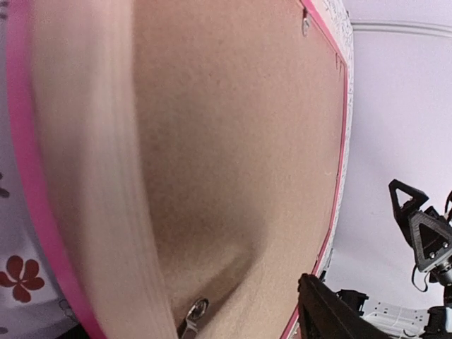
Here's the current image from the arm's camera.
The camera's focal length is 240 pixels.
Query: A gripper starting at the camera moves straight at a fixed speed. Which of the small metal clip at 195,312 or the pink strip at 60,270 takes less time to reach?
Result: The pink strip.
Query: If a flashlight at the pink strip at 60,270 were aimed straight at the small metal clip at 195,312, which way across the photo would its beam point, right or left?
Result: Right.
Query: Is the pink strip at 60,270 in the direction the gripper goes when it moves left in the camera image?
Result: Yes.
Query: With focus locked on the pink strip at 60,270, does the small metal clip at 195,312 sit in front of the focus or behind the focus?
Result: Behind the focus.
